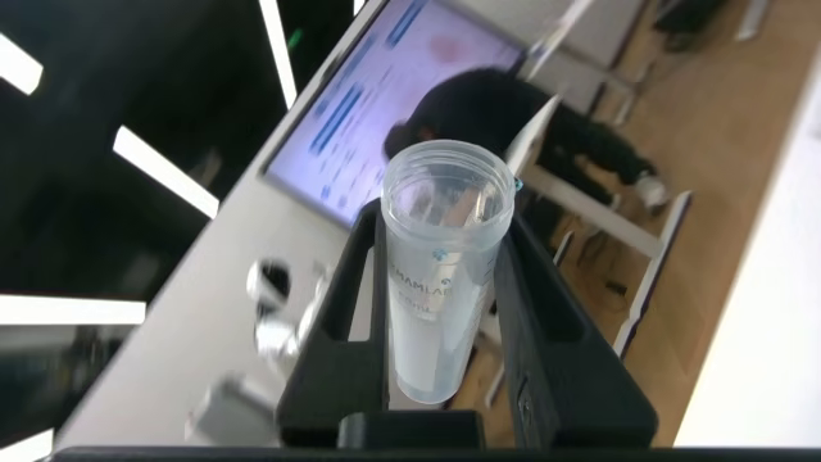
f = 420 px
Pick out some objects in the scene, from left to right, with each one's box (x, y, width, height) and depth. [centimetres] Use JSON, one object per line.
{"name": "large display screen", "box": [266, 0, 257, 225], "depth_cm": 283.0}
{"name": "white metal table frame", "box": [507, 96, 184, 262], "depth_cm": 152.5}
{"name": "white metal table frame", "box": [526, 0, 127, 126], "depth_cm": 269.4}

